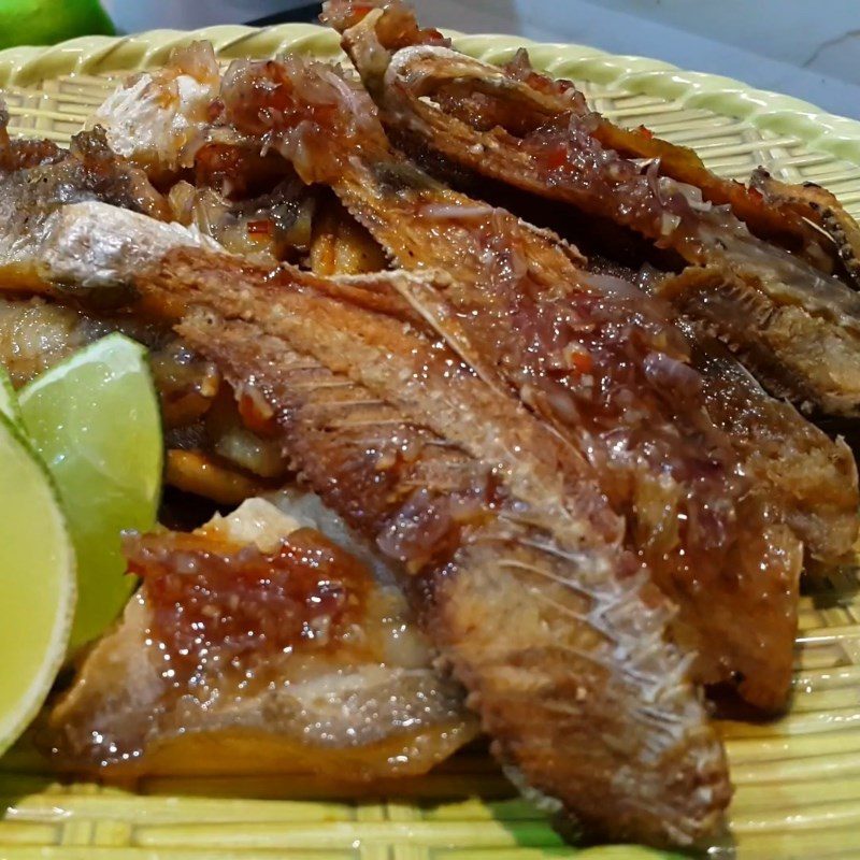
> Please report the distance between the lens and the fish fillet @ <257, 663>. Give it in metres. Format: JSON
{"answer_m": 0.229}
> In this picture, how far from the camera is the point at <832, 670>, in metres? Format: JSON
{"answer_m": 0.248}
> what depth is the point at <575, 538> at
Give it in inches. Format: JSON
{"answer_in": 8.5}
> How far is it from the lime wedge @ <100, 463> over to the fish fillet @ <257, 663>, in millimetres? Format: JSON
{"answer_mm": 46}
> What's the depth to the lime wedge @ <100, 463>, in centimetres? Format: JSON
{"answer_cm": 24.6}
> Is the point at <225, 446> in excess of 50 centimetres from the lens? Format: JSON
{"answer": false}
